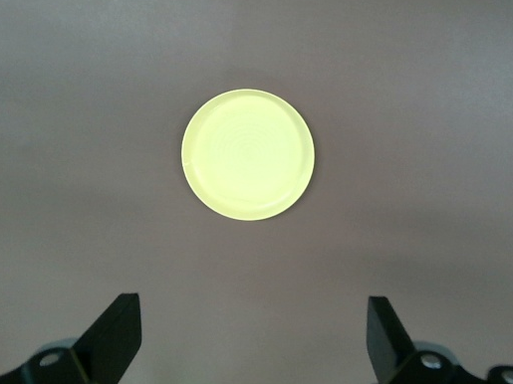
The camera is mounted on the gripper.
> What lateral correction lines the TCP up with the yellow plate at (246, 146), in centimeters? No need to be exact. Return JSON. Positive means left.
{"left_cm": 4}
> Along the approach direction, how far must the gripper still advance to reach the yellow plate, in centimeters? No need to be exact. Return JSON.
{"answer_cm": 39}
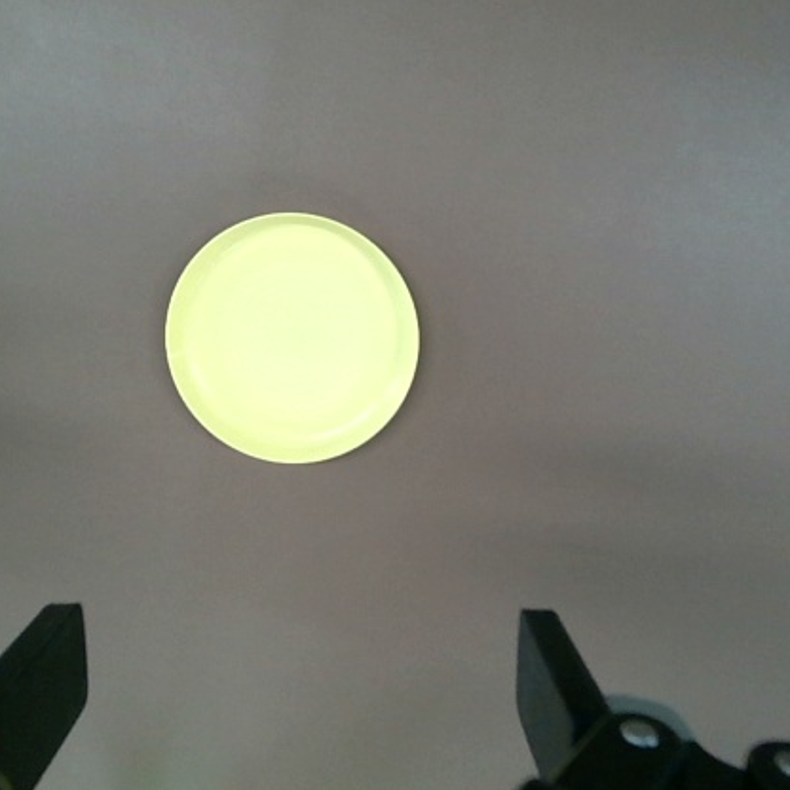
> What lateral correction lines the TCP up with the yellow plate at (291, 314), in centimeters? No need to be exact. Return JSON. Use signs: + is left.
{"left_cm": 3}
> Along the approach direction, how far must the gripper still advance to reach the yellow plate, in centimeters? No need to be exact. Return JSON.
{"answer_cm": 39}
